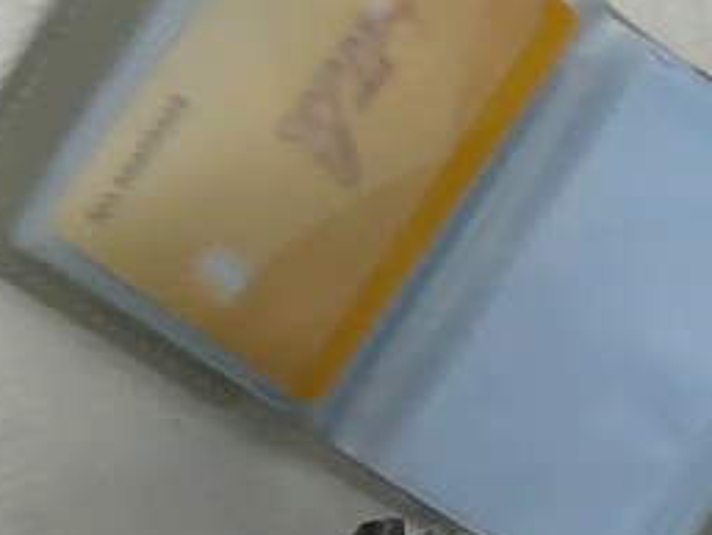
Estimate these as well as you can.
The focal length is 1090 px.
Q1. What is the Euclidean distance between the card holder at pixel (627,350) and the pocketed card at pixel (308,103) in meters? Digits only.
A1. 0.073

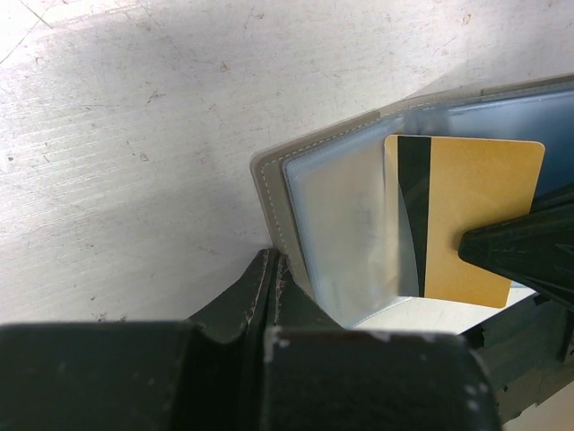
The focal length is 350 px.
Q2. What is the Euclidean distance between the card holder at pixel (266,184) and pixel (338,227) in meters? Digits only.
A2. 0.038

